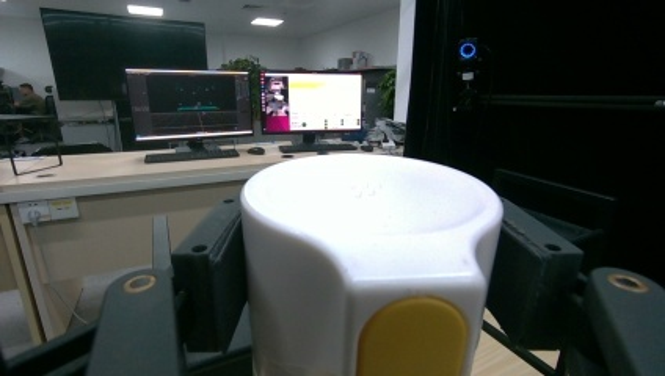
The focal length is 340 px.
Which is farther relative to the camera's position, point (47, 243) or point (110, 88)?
point (110, 88)

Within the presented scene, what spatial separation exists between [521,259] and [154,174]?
1464mm

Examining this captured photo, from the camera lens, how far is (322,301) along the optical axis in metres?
0.061

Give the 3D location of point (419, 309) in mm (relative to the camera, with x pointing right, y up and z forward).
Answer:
(14, -20, 55)

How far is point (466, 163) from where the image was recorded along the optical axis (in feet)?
4.728

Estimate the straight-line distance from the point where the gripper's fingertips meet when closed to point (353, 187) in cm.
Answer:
2.7

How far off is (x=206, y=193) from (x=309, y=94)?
34.56 inches

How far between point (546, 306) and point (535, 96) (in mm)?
1335

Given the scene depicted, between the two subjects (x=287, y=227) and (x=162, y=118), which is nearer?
(x=287, y=227)

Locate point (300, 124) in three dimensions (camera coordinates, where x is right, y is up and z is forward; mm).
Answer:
(-175, 373, 2003)

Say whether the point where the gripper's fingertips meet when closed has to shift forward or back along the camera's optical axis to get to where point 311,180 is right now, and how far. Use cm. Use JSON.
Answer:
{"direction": "back", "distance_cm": 2.5}

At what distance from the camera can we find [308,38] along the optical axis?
218.64 inches

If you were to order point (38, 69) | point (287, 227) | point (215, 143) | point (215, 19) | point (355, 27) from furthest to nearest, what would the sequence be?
1. point (355, 27)
2. point (215, 19)
3. point (38, 69)
4. point (215, 143)
5. point (287, 227)

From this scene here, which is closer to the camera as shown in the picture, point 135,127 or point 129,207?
point 129,207

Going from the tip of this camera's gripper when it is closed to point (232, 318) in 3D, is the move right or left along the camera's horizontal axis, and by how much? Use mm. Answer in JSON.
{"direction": "left", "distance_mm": 34}

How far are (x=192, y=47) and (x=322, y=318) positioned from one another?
3.933 metres

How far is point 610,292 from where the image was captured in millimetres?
61

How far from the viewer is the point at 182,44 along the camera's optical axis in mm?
3390

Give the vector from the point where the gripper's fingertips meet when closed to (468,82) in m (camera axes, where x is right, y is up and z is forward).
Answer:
(0.536, 0.425, 1.229)

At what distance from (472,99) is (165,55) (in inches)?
122.58

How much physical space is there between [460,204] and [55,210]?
1.522 meters

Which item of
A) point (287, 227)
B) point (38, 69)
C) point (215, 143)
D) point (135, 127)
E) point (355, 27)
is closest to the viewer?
point (287, 227)

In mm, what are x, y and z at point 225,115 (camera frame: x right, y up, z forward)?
(-577, 400, 1865)

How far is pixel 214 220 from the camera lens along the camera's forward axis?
0.084 metres

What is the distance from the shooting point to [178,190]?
54.49 inches

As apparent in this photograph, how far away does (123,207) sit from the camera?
1.312 metres

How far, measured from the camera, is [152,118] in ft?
5.512
